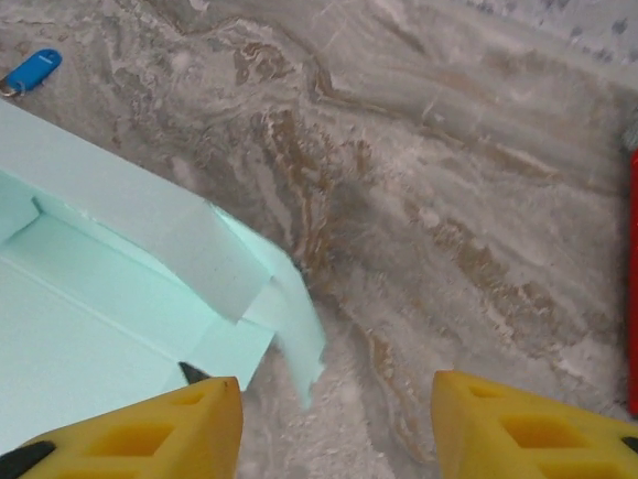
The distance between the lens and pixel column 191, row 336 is eleven inches.
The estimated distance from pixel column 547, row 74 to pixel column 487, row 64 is two inches.
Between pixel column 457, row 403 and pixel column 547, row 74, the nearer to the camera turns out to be pixel column 457, row 403.
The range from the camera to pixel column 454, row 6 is fifteen inches.
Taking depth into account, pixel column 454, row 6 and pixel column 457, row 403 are sixteen inches apart.
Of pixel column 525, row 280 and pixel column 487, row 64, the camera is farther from pixel column 487, row 64.
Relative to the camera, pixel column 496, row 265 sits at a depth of twelve inches.
